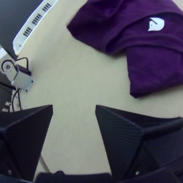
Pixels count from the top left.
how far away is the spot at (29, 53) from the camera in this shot 0.436 meters
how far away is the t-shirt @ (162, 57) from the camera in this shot 0.157 meters
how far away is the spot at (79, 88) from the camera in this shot 0.240 meters
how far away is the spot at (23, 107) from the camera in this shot 0.338 meters
